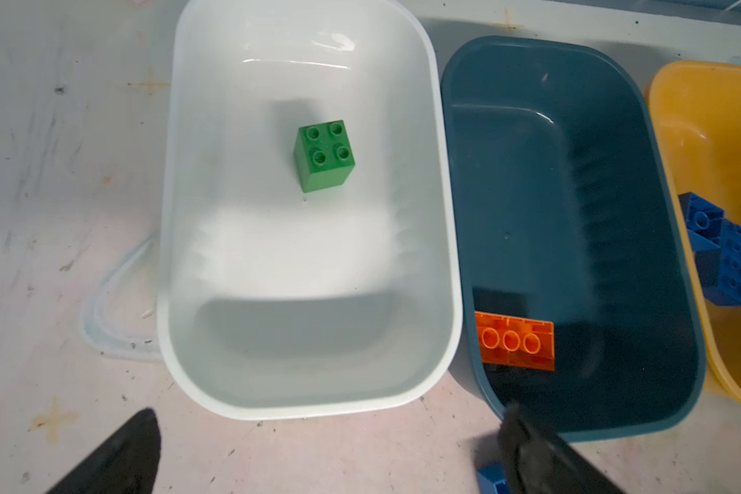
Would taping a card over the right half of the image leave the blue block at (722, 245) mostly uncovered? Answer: No.
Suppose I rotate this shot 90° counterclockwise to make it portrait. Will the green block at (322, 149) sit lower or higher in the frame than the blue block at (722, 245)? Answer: Lower.
